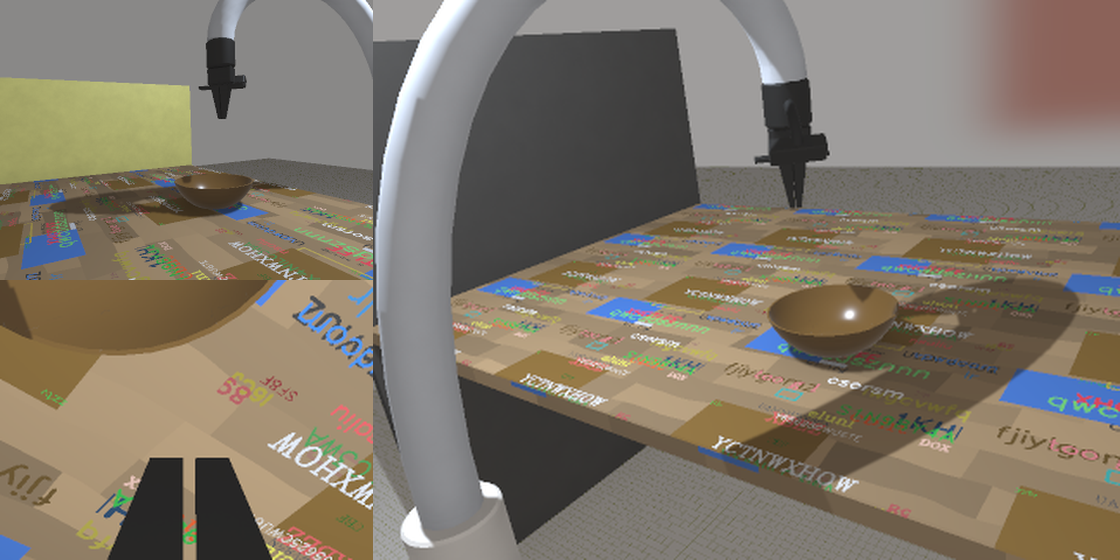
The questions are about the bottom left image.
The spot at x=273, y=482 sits 387mm from the camera.
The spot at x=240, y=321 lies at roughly 303mm from the camera.
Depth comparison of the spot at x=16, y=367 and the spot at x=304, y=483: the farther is the spot at x=304, y=483.
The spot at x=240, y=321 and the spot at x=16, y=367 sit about 140mm from each other.
